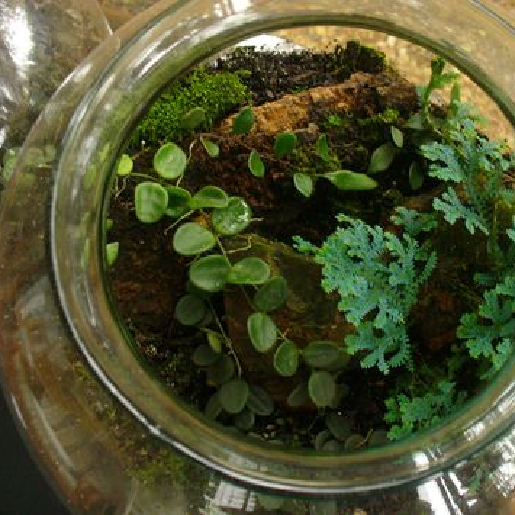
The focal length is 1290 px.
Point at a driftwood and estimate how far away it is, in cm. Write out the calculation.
Position in the image: (330, 102)
Endpoints: (216, 128), (412, 84)
Apparent size = sqrt((412 - 216)^2 + (128 - 84)^2) = 201 px
Real size: about 7.7 cm
Distance = focal length * real size / apparent size = 1290 * 7.7 / 201 = 49.4 cm
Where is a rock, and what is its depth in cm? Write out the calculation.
Position in the image: (289, 318)
Endpoints: (279, 242), (283, 404)
Apparent size = sqrt((283 - 279)^2 + (404 - 242)^2) = 162 px
Real size: about 5.9 cm
Distance = focal length * real size / apparent size = 1290 * 5.9 / 162 = 47.0 cm
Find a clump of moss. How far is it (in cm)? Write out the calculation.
Position in the image: (186, 100)
Endpoints: (129, 141), (242, 73)
Apparent size = sqrt((242 - 129)^2 + (141 - 73)^2) = 132 px
Real size: about 5.1 cm
Distance = focal length * real size / apparent size = 1290 * 5.1 / 132 = 49.8 cm
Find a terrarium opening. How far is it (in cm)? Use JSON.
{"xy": [324, 240], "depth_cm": 48.5}
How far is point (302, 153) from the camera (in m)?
0.483
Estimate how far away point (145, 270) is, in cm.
47.9
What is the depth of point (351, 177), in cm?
47.5
